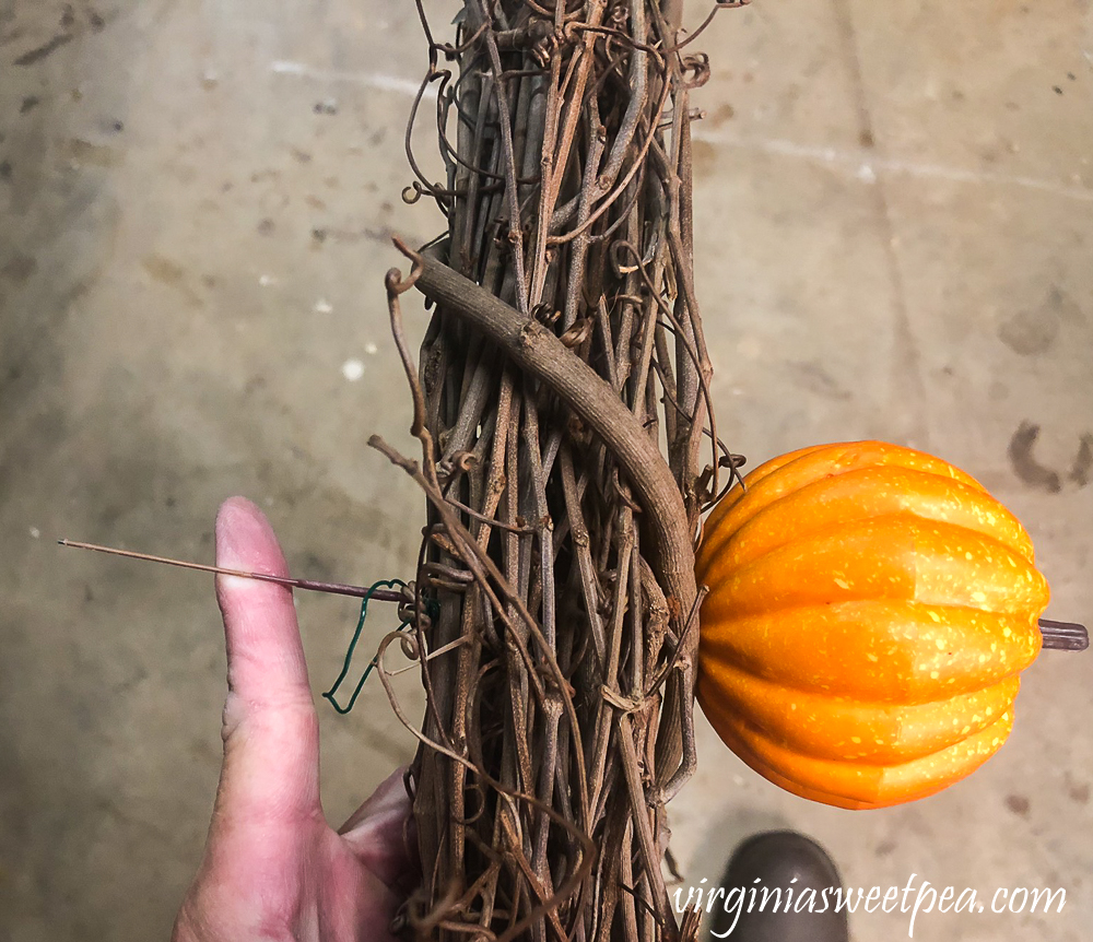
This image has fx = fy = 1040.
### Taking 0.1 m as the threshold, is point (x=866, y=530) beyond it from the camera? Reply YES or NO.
YES

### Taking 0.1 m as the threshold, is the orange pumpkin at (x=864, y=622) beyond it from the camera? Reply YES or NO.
YES

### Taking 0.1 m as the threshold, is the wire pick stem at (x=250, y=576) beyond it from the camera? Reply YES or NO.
YES

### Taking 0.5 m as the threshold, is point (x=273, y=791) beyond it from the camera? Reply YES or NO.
NO

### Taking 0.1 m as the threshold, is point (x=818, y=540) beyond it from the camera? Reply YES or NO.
YES

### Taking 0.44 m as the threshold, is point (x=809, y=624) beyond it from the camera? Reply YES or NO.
NO

